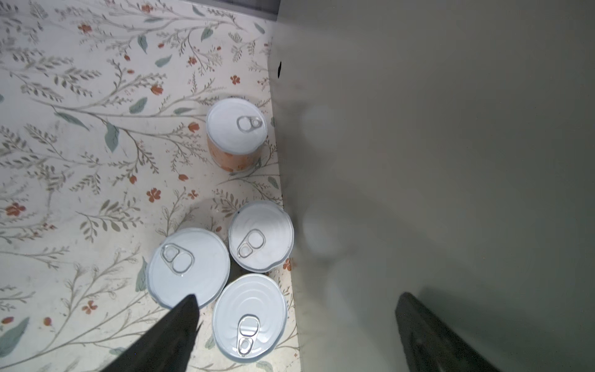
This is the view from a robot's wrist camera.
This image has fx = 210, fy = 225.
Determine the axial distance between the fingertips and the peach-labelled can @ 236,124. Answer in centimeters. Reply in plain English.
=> Only counting the approach direction, the peach-labelled can @ 236,124 is forward of the fingertip plane by 21.1 centimeters.
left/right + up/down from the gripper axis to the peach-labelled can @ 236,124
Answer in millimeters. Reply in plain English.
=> To line the gripper up with the peach-labelled can @ 236,124 in its own frame, it should move 75 millimeters left and 34 millimeters up.
